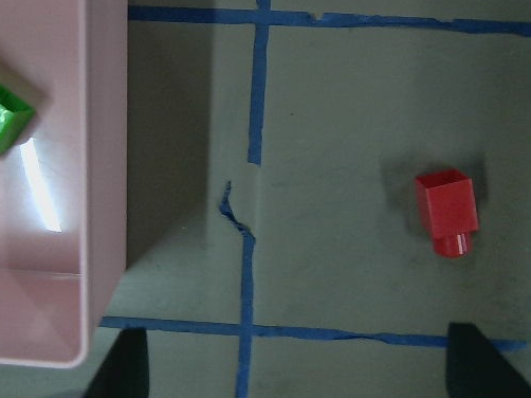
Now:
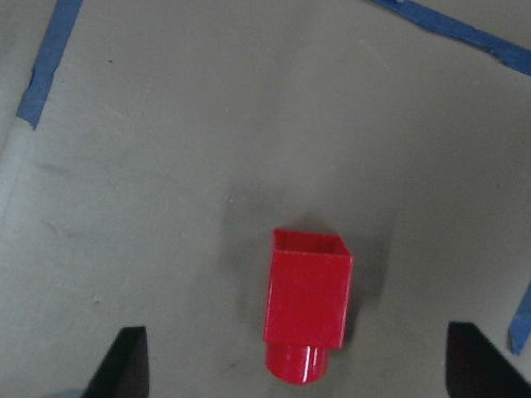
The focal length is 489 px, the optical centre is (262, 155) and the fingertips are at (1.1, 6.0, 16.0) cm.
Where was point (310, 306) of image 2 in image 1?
[454, 212]
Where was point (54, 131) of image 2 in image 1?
[271, 164]
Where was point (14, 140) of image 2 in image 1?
[250, 176]
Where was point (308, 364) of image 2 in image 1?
[461, 244]
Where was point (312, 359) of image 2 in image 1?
[462, 240]
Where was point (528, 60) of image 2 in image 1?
out of view
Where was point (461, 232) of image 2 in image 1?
[527, 142]
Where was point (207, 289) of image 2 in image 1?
[385, 223]
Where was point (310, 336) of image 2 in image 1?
[458, 228]
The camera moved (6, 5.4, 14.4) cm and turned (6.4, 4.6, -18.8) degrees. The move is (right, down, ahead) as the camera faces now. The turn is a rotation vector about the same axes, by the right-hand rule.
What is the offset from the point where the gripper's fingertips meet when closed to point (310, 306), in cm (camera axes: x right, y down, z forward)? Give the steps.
Same point in image 1: (454, 212)
Lens distortion: small
Without the rotation = (454, 212) rotated by (-6.4, -4.6, 18.8) degrees = (378, 318)
Shift in x = 378 − 310 = 68 px
Pixels from centre = 378 − 262 = 116 px
Depth = (focal length × move right − pixels from centre × move ahead) / shift = (489 × 6 − 116 × 14.4) / 68 = (2934 − 1670.4) / 68 = 1263.6 / 68 = 18.6 cm
Right of the camera = (x − centre x) × depth / focal length = (310 − 262) × 18.6 / 489 = 1.8 cm
Down from the camera = (y − centre y) × depth / focal length = (306 − 155) × 18.6 / 489 = 5.7 cm
Offset = (right, down, depth) − fingertips = (1.8, 5.7, 18.6) − (1.1, 6.0, 16.0) = (0.7, -0.3, 2.6) cm
Would the fingertips close on that exact spot? no
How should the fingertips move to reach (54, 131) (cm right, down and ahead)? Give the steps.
Same point in image 1: (271, 164)
Lens distortion: small
Without the rotation = (271, 164) rotated by (-6.4, -4.6, 18.8) degrees = (220, 214)
Shift in x = 220 − 54 = 166 px
Pixels from centre = 220 − 262 = -42 px
Depth = (focal length × move right − pixels from centre × move ahead) / shift = (489 × 6 − (-42) × 14.4) / 166 = (2934 − (-604.8)) / 166 = 3538.8 / 166 = 21.3 cm
Right of the camera = (x − centre x) × depth / focal length = (54 − 262) × 21.3 / 489 = -9.1 cm
Down from the camera = (y − centre y) × depth / focal length = (131 − 155) × 21.3 / 489 = -1.0 cm
Offset = (right, down, depth) − fingertips = (-9.1, -1.0, 21.3) − (1.1, 6.0, 16.0) = (-10.2, -7.0, 5.3) cm
Would the fingertips close on that exact spot? no
